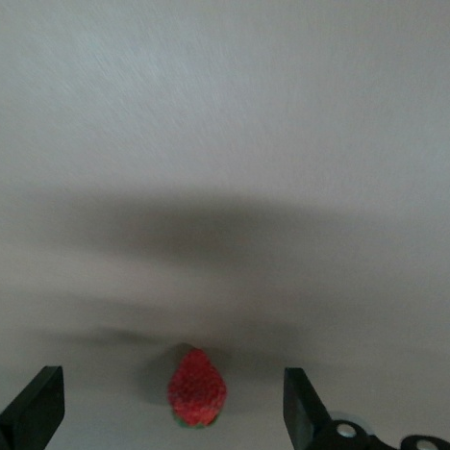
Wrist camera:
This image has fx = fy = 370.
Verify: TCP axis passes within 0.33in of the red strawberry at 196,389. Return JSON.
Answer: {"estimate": false}
